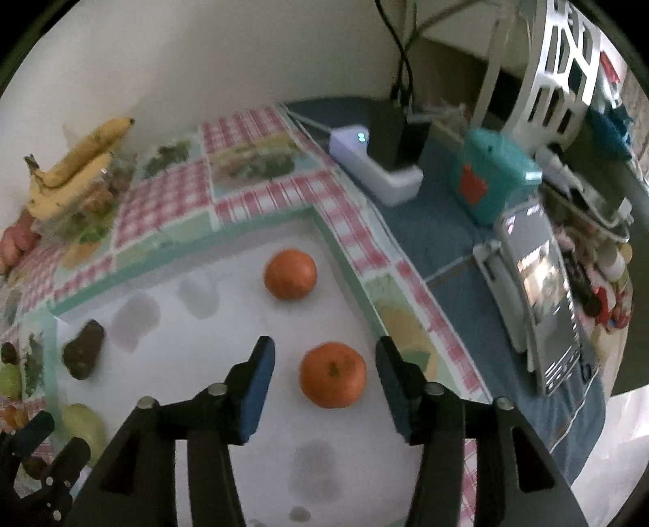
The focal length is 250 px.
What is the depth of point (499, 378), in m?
0.152
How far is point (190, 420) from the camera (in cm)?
6.4
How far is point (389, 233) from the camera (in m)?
0.217
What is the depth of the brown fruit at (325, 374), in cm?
13.8
